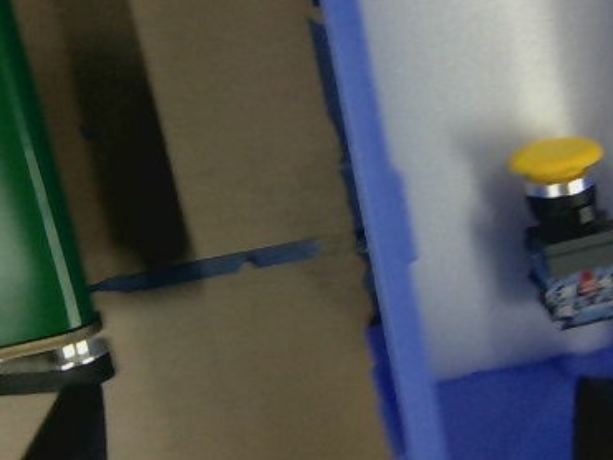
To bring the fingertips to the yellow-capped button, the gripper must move 105 mm right, 21 mm up and 175 mm forward.
